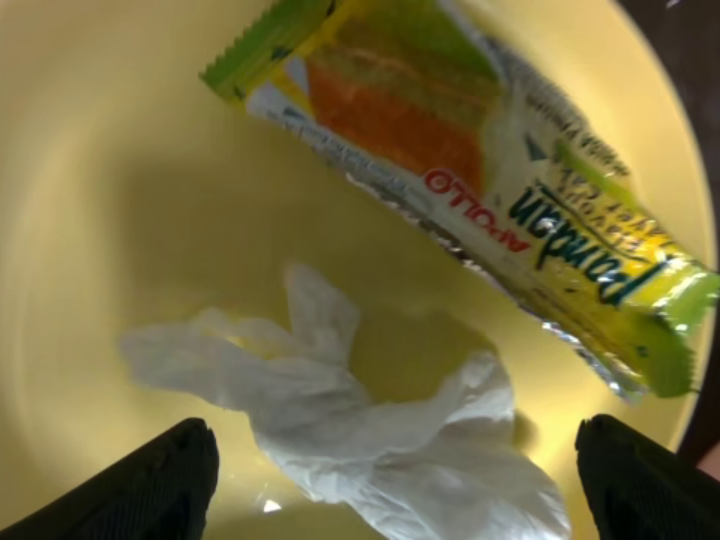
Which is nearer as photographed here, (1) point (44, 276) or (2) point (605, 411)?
(1) point (44, 276)

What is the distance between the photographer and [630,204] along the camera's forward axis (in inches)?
4.52

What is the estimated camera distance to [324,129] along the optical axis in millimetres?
116

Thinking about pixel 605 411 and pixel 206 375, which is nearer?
pixel 206 375

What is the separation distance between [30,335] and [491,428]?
11.1cm

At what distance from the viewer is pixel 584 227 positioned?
0.391 feet

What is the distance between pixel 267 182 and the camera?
0.127 m

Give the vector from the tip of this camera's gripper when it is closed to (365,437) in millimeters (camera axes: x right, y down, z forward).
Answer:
(-4, 3, 13)

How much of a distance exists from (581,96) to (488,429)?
0.090 m

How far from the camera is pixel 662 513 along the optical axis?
0.066 meters

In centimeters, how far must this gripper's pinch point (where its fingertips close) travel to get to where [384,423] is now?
1.4

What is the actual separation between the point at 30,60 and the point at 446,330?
115 millimetres

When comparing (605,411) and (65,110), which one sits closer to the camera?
(65,110)

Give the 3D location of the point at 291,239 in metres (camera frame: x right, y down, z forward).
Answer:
(-0.018, -0.008, 0.129)

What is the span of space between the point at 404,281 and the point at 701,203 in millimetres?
81

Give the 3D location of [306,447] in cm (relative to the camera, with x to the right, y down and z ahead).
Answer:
(-1.1, 3.9, 10.7)

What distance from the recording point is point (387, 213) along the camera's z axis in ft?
0.433

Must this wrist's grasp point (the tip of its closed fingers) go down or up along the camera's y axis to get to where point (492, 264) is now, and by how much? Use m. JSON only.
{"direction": "up", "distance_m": 0.035}

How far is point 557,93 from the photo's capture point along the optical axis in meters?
0.117

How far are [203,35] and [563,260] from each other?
0.103m

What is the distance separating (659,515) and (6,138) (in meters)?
0.140

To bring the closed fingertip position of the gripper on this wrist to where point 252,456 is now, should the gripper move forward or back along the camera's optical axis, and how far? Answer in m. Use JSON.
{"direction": "forward", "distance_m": 0.032}

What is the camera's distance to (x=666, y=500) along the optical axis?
0.210 ft

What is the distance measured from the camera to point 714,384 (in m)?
0.151

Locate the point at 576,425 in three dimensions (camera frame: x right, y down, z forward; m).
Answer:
(0.063, 0.045, 0.137)
